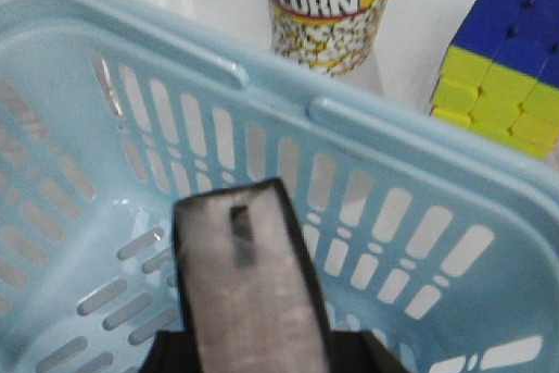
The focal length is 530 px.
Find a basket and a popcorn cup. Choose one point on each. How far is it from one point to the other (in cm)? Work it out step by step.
Basket: at (73, 109), depth ≈ 31.4 cm
Popcorn cup: at (326, 20), depth ≈ 39.1 cm
Difference in the image plane ≈ 17.8 cm
Depth difference = 39.1 - 31.4 = 7.7 cm
Distance = √(difference in the image plane² + depth difference²) = √(17.8² + 7.7²) = 19.4 cm
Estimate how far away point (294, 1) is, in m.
0.38
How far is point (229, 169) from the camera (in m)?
0.31
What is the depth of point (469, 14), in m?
0.36
